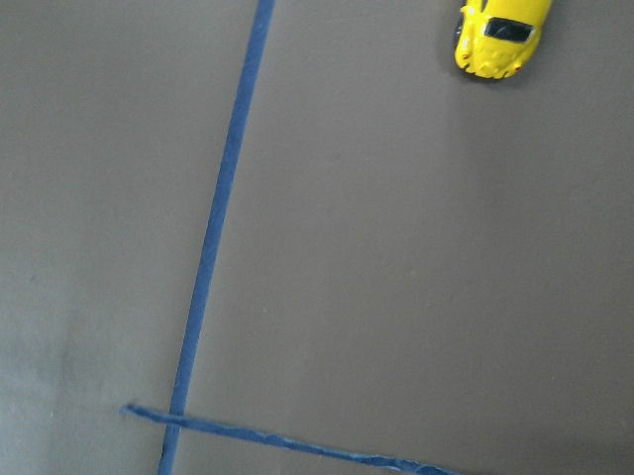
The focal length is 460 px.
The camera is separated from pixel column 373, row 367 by 11.9 in.
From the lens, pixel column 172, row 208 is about 11.5 in away.
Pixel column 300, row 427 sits 11.9 in from the camera.
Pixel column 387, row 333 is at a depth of 11.8 in.
